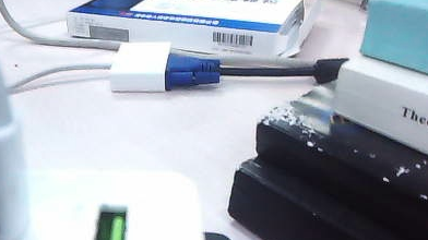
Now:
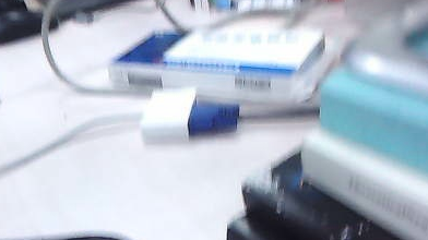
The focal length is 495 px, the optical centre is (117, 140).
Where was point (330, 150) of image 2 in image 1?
[378, 71]
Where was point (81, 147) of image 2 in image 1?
[38, 94]
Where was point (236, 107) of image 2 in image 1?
[217, 61]
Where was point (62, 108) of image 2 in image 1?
[13, 56]
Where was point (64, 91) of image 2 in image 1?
[15, 42]
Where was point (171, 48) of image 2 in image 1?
[138, 3]
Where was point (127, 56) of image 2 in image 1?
[89, 6]
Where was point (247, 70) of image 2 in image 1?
[226, 24]
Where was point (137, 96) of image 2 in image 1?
[100, 49]
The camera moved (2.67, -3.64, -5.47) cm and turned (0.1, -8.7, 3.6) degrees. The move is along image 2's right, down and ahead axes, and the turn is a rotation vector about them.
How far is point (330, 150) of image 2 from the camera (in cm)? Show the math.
In image 1: (378, 71)
Lens distortion: small
Without the rotation = (378, 71) rotated by (-0.1, 8.7, -3.6) degrees = (478, 45)
Parallax in x = 478 − 330 = 148 px
Pixels from centre = 478 − 117 = 361 px
Depth = (focal length × move right − pixels from centre × move ahead) ÷ parallax = (495 × 2.67 − 361 × (-5.47)) ÷ 148 = (1321.65 − (-1974.67)) ÷ 148 = 3296.32 ÷ 148 = 22.3 cm
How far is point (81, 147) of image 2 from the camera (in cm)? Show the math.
In image 1: (38, 94)
Lens distortion: small
Without the rotation = (38, 94) rotated by (-0.1, 8.7, -3.6) degrees = (111, 98)
Parallax in y = 98 − 147 = -49 px
Pixels from centre = 98 − 140 = -42 px
Depth = (focal length × move down − pixels from centre × move ahead) ÷ parallax = (495 × (-3.64) − (-42) × (-5.47)) ÷ (-49) = (-1801.8 − 229.74) ÷ (-49) = -2031.54 ÷ (-49) = 41.5 cm
